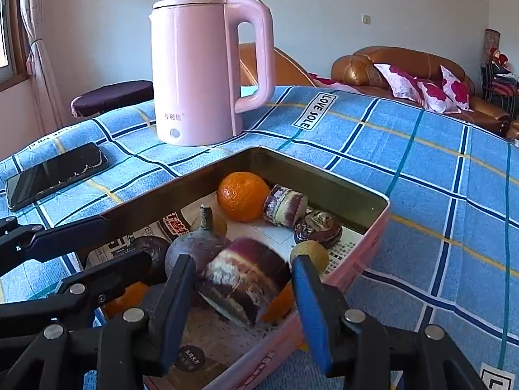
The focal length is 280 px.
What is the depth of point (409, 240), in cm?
21.5
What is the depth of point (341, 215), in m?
0.24
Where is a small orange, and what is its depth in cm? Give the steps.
Position in the image: (242, 193)
Edge pixels: (232, 220), (250, 172)
Span in pixels = √((250 - 232)² + (220 - 172)²) = 51 px
Real span ≈ 4.4 cm
Distance from the camera = focal length · real span / span in pixels = 280 · 4.4 / 51 = 24.2 cm
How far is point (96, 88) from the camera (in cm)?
196.9
